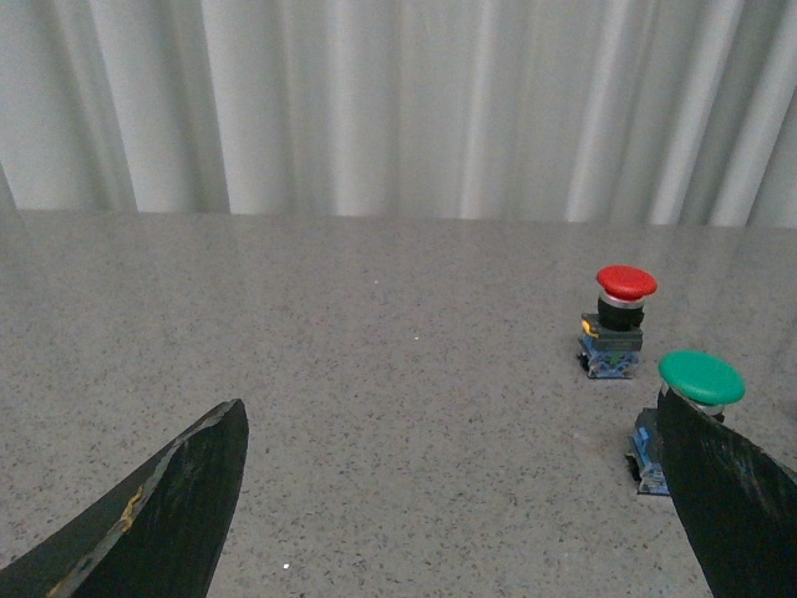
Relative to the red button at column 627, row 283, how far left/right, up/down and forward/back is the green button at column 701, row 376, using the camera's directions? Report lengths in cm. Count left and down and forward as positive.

+0, +5, -8

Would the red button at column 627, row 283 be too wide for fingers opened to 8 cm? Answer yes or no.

No.

